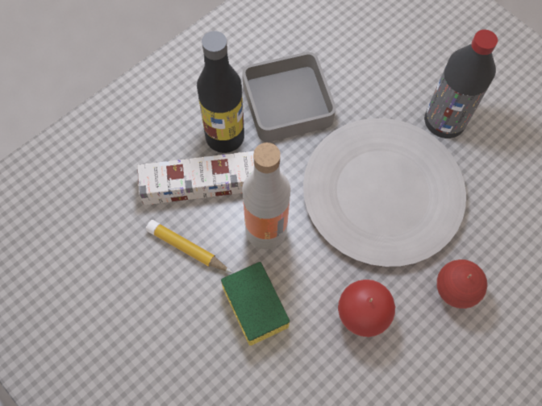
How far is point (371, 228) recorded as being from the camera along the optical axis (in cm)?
92.7

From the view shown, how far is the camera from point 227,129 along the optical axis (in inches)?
35.96

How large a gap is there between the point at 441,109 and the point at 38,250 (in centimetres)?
60.9

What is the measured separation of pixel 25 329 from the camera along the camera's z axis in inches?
34.19

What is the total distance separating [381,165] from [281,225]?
20.5 cm

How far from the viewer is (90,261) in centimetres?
90.7

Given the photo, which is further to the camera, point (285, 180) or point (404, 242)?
point (404, 242)

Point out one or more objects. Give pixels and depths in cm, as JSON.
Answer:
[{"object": "tray", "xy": [288, 97], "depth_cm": 101.4}, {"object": "box", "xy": [193, 177], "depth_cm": 91.6}, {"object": "marker", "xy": [185, 246], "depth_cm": 89.9}, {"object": "plate", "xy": [384, 192], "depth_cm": 94.9}]

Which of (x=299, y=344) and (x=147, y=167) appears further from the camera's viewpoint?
(x=147, y=167)

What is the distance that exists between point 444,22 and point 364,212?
37.7 cm

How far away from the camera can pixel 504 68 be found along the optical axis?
1043 mm

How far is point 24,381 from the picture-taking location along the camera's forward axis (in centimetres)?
84.2

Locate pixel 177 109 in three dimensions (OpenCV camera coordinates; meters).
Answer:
(-0.146, -0.146, 1.006)

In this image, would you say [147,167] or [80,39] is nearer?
[147,167]

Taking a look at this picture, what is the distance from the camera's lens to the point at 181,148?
0.979 metres

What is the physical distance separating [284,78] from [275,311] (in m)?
0.386

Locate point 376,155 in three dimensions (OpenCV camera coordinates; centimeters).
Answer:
(15.9, -7.2, 97.4)

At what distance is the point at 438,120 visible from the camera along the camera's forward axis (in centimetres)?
95.9
